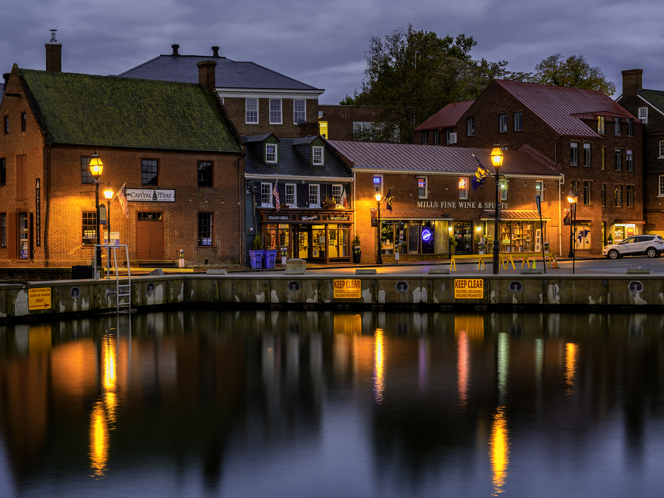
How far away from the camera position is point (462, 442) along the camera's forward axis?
9.92m

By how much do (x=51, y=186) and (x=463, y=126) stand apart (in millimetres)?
39197

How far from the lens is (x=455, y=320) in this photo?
24433mm

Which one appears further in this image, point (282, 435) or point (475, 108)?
point (475, 108)

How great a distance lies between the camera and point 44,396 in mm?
13019

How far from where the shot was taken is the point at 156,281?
28.3m

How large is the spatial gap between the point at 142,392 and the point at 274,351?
192 inches

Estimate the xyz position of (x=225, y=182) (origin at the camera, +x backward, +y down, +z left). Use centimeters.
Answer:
(-4559, -375, 600)

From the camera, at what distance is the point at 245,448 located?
32.1ft

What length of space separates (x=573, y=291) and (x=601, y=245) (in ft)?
131

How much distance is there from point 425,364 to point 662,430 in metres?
5.94

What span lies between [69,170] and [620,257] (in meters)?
37.5

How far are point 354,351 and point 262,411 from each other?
6.21 meters

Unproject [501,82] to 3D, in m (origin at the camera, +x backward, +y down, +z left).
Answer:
(-65.94, -13.73, -14.00)

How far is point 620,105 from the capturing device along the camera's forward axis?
2755 inches

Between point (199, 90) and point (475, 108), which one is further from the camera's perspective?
point (475, 108)

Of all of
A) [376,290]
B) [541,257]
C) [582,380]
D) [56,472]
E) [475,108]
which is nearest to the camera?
[56,472]

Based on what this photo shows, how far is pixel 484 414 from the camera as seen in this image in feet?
37.6

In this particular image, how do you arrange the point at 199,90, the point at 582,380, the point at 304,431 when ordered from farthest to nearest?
the point at 199,90 > the point at 582,380 > the point at 304,431

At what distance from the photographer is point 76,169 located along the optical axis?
134 feet

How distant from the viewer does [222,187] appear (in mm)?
45436

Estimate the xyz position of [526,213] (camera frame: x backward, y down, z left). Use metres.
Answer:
(-59.83, -2.66, -14.56)

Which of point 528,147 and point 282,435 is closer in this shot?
point 282,435
